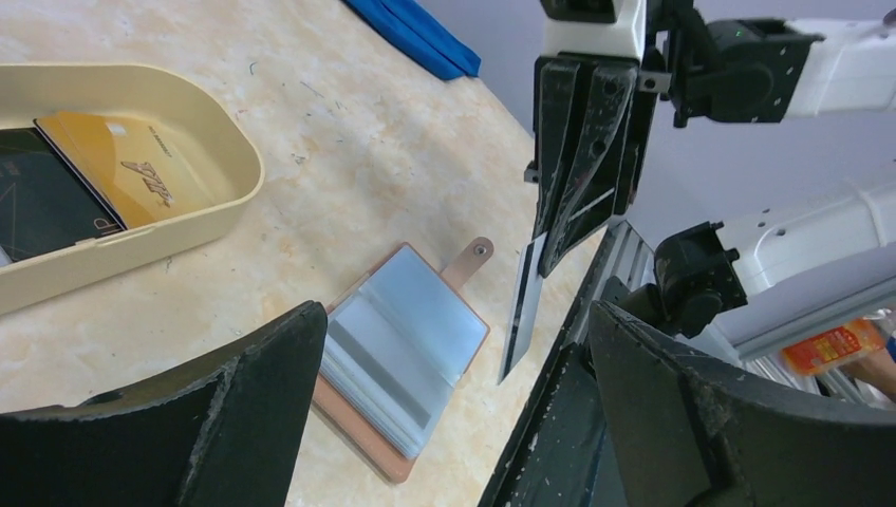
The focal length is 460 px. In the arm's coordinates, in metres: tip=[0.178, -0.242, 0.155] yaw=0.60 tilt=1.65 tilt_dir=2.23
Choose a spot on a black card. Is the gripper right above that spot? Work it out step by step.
Black card: at (54, 216)
Going straight down, the gripper lands at: (289, 456)
Offset right in the picture ≈ -0.142 m
Offset up in the picture ≈ 0.069 m
Picture right, in the arm's axes = (cos(yaw), sin(yaw)) = (cos(0.60), sin(0.60)) = (0.825, 0.565)
Picture up, in the arm's axes = (-sin(yaw), cos(yaw)) = (-0.565, 0.825)
Move = offset right × picture right + offset up × picture up = -0.142 × (0.825, 0.565) + 0.069 × (-0.565, 0.825) = (-0.156, -0.023) m
Goal = tip + move = (0.178, -0.242) + (-0.156, -0.023) = (0.022, -0.265) m
Distance to move = √((-0.156)² + (-0.023)²) = 0.158 m
Lined up (within 0.02 m)? 0.158 ≥ 0.02, so no
